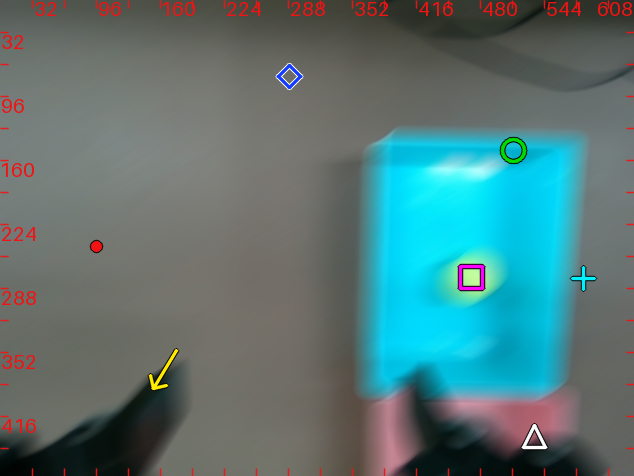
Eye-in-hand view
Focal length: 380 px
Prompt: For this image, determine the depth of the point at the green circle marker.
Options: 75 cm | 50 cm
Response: 50 cm

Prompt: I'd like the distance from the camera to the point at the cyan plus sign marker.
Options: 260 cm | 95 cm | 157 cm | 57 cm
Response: 57 cm

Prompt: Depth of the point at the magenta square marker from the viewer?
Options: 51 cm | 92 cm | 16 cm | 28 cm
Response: 51 cm

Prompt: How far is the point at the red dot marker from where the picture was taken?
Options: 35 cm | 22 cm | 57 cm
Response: 57 cm

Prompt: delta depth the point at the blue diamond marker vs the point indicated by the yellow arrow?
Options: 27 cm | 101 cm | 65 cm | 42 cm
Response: 42 cm

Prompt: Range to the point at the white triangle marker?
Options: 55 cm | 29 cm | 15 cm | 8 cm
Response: 55 cm

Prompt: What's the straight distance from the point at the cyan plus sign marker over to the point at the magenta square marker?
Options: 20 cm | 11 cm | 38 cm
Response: 20 cm

